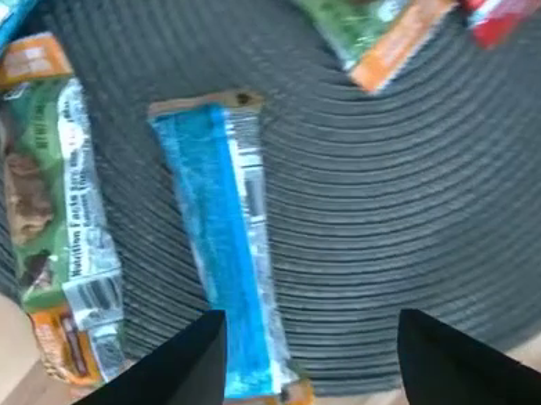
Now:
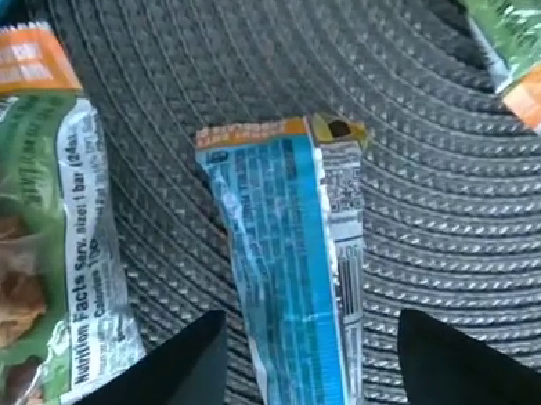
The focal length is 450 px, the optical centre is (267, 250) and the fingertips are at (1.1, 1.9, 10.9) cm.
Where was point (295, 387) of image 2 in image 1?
[220, 265]
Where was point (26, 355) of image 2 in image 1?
[39, 249]
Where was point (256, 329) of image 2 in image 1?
[195, 233]
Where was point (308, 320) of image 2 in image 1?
[225, 220]
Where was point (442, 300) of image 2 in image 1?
[329, 218]
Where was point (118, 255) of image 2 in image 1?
[99, 190]
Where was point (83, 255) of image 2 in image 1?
[75, 181]
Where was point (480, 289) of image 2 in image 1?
[356, 209]
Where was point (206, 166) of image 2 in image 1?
[155, 124]
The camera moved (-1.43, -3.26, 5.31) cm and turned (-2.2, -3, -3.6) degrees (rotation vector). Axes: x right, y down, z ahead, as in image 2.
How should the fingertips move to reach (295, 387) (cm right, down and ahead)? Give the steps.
In image 1: (220, 265)
Lens distortion: small
Corrected for the turn = (220, 265) rotated by (2.2, 3, 3.6) degrees = (243, 245)
Parallax in y = 245 - 387 = -142 px
Pixels from centre = 245 - 250 = -5 px
Depth = (focal length * move down - pixels from centre * move ahead) / parallax = (450 * (-3.26) - (-5) * 5.31) / (-142) = (-1467 - (-26.55)) / (-142) = -1440.45 / (-142) = 10.1 cm
Right of the camera = (x - centre x) * depth / focal length = (295 - 267) * 10.1 / 450 = 0.6 cm
Down from the camera = (y - centre y) * depth / focal length = (387 - 250) * 10.1 / 450 = 3.1 cm
Offset = (right, down, depth) - fingertips = (0.6, 3.1, 10.1) - (1.1, 1.9, 10.9) = (-0.5, 1.2, -0.8) cm
Would the fingertips close on that exact spot? yes
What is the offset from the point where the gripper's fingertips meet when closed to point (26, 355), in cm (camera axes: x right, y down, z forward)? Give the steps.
In image 1: (39, 249)
Lens distortion: small
Corrected for the turn = (39, 249) rotated by (2.2, 3, 3.6) degrees = (69, 219)
Parallax in y = 219 - 355 = -136 px
Pixels from centre = 219 - 250 = -31 px
Depth = (focal length * move down - pixels from centre * move ahead) / parallax = (450 * (-3.26) - (-31) * 5.31) / (-136) = (-1467 - (-164.61)) / (-136) = -1302.39 / (-136) = 9.6 cm
Right of the camera = (x - centre x) * depth / focal length = (26 - 267) * 9.6 / 450 = -5.1 cm
Down from the camera = (y - centre y) * depth / focal length = (355 - 250) * 9.6 / 450 = 2.2 cm
Offset = (right, down, depth) - fingertips = (-5.1, 2.2, 9.6) - (1.1, 1.9, 10.9) = (-6.2, 0.3, -1.3) cm
Would the fingertips close on that exact spot? no
